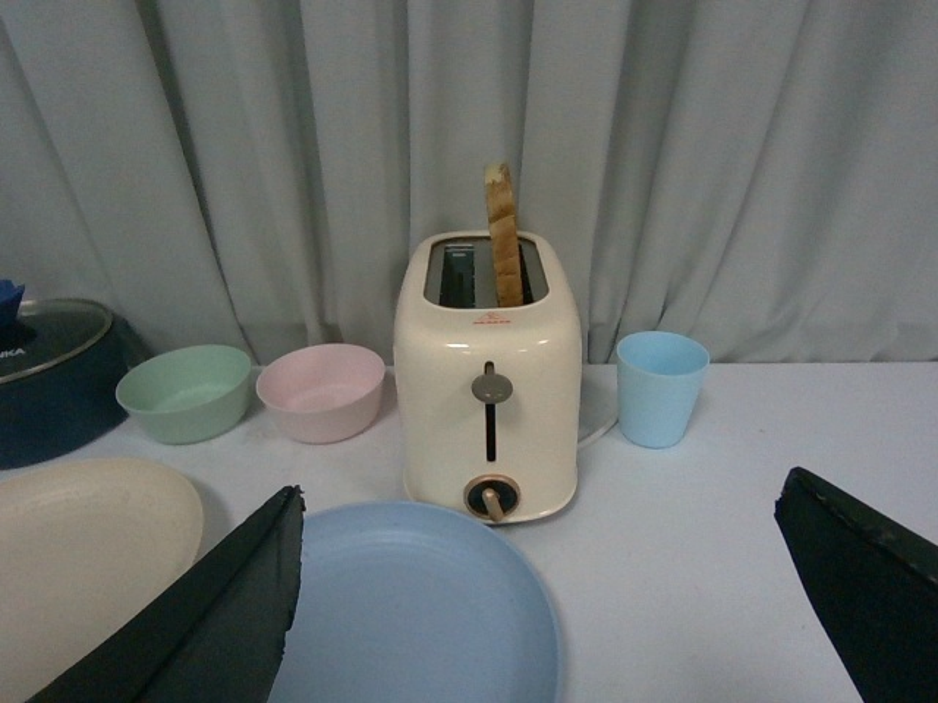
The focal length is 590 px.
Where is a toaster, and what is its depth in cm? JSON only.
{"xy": [487, 374], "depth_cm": 35.7}
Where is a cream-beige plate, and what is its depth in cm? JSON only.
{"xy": [98, 533], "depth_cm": 43.6}
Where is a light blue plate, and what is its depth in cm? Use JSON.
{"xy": [421, 607], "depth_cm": 37.6}
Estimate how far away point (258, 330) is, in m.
0.607
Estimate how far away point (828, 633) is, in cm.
8.8
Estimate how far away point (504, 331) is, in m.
0.367
